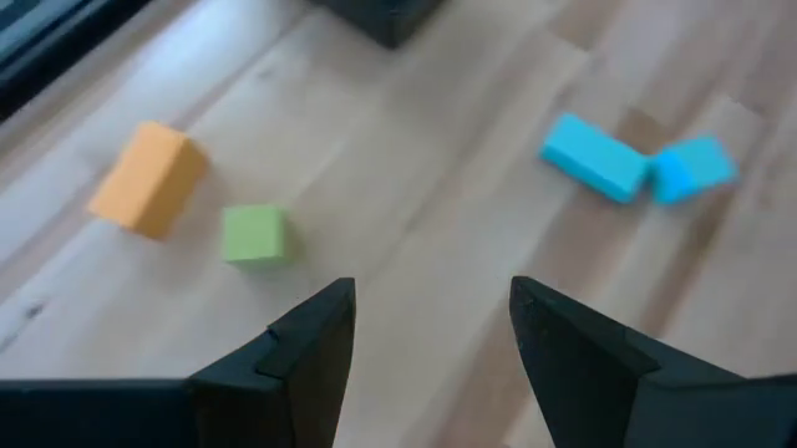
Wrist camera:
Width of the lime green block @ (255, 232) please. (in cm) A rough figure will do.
approx. 3cm
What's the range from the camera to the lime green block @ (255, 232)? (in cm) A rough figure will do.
approx. 21cm
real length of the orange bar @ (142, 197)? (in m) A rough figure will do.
approx. 0.06m
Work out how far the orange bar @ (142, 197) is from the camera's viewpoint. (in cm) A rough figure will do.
approx. 22cm
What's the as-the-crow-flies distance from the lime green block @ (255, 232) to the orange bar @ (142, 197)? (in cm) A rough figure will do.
approx. 7cm
